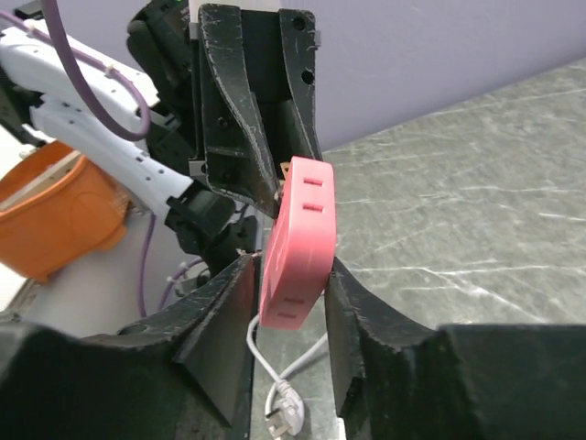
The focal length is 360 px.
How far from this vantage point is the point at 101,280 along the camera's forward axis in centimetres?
67.6

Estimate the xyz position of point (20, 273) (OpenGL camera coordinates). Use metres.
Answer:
(-0.566, -0.112, -0.722)

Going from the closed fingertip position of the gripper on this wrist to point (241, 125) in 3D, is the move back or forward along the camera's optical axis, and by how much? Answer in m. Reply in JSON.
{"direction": "forward", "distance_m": 0.023}

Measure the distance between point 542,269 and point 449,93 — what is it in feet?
1.470

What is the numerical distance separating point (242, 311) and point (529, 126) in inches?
22.91

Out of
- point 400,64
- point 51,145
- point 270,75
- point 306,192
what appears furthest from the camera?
point 51,145

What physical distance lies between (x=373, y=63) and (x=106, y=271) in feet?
2.105

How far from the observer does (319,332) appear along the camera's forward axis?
418 mm

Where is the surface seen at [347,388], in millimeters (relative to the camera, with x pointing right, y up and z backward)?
(9, -33, -69)

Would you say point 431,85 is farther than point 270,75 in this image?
Yes

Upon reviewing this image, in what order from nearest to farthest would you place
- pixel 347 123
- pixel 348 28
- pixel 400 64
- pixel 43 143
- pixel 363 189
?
pixel 363 189 → pixel 348 28 → pixel 400 64 → pixel 347 123 → pixel 43 143

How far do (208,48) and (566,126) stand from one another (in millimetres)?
538

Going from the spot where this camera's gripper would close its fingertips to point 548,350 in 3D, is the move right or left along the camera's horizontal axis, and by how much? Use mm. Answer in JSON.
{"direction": "right", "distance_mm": 28}

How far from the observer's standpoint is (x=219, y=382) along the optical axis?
9.2 centimetres

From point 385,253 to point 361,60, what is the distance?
0.384 m

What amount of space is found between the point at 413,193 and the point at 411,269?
0.140m

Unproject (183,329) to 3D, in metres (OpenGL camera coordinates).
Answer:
(-0.024, -0.023, -0.075)

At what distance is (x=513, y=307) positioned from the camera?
0.354 meters

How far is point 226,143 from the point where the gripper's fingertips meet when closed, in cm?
9.3

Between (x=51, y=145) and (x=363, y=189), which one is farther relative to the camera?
(x=51, y=145)

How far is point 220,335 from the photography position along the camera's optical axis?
92 millimetres

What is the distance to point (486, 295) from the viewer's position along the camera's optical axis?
0.374 meters

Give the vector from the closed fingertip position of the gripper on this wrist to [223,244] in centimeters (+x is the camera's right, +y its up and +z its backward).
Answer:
(-10.2, -1.8, -35.9)

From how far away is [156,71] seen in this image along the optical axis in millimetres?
285

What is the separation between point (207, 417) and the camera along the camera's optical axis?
0.268 feet

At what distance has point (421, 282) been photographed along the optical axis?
41.5 cm

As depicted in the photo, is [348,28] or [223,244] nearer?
[223,244]
